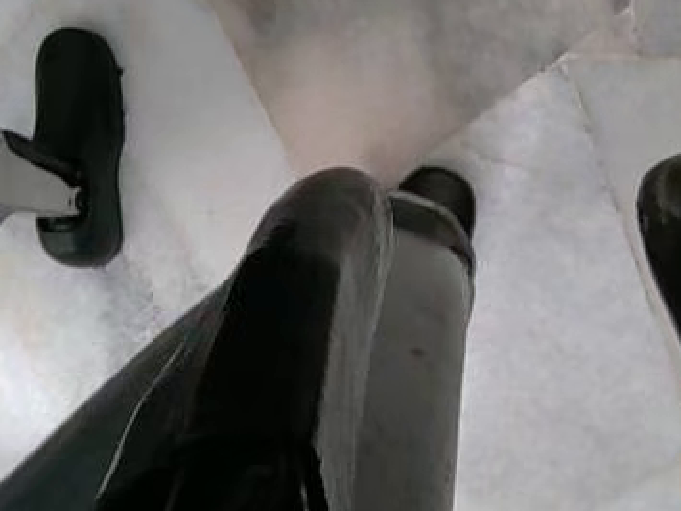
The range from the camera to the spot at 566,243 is 61 centimeters.
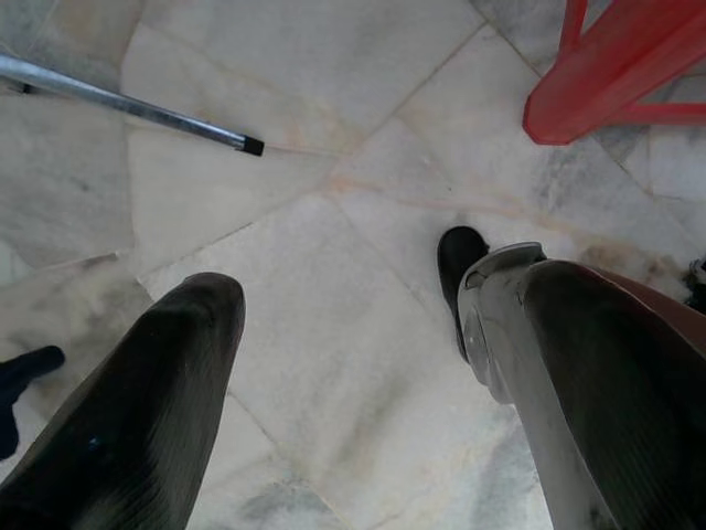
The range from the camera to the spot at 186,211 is 67 centimeters.
